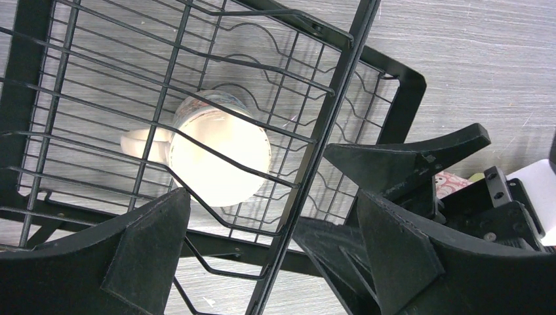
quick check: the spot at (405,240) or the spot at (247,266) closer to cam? the spot at (405,240)
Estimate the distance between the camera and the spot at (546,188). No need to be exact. 166 millimeters
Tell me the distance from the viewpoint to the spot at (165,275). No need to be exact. 117 millimeters
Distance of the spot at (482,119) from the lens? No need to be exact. 465 millimeters
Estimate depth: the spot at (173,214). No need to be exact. 125 millimeters
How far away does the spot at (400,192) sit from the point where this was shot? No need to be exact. 240 millimeters
